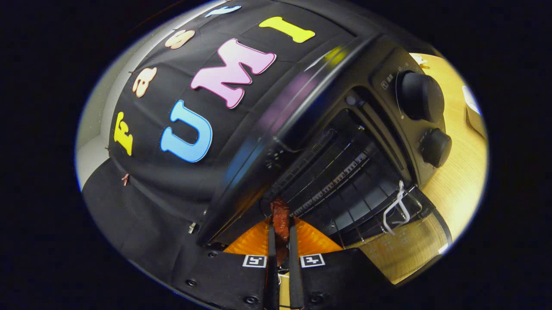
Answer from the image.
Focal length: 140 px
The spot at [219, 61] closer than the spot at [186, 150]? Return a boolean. true
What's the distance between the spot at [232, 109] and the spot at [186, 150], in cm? approximately 36.5 cm
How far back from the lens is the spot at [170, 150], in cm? approximately 63.3 cm
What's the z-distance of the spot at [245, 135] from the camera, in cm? approximately 64.3 cm
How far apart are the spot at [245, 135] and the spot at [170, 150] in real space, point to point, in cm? approximately 47.9 cm
